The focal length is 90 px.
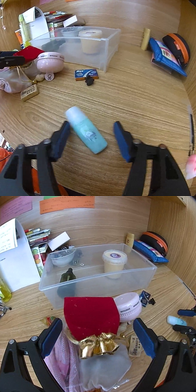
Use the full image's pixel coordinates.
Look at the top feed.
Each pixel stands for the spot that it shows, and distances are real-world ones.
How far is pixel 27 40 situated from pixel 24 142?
476 mm

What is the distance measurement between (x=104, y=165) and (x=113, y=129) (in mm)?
52

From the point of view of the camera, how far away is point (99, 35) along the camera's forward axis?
205mm

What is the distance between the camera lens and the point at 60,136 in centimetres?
7.9

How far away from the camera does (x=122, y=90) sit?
0.17m

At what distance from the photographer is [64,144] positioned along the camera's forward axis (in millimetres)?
82

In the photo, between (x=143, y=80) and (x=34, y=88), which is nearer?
(x=34, y=88)

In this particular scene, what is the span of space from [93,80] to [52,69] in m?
0.08

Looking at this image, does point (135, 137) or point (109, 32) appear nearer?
point (135, 137)

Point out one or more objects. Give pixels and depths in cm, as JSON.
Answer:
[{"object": "blue Max box", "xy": [86, 74], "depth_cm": 18.4}, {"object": "eraser", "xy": [29, 93], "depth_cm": 14.4}, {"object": "pink round case", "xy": [50, 62], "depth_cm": 14.9}, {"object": "teal bottle", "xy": [86, 129], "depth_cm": 10.7}]

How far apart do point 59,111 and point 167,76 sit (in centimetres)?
30.8

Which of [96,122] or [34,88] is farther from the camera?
[34,88]

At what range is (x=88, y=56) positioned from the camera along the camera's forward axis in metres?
0.19

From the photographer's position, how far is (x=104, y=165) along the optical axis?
0.308 ft

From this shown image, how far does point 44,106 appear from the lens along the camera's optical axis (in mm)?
141

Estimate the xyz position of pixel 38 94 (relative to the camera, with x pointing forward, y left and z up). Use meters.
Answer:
(0.158, 0.118, 0.008)

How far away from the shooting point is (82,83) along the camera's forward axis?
0.18 meters

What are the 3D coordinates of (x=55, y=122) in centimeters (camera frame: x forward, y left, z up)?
(12.6, 6.3, -3.7)
